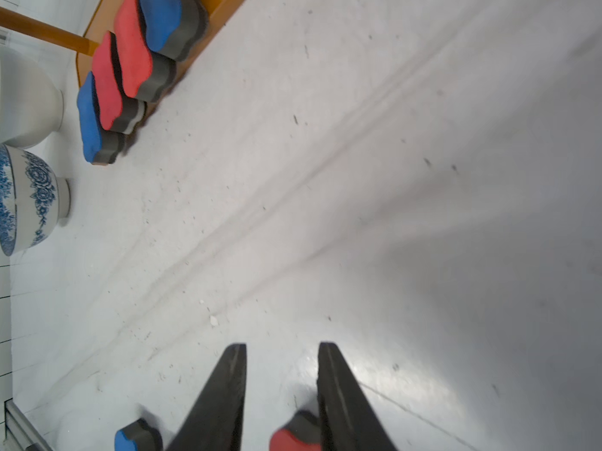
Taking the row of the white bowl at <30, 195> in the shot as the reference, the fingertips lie below it.
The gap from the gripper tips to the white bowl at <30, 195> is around 34.3 centimeters.
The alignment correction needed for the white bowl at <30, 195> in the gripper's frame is 26.8 centimeters to the left and 4.9 centimeters down.
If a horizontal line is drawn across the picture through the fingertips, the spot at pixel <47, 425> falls below it.
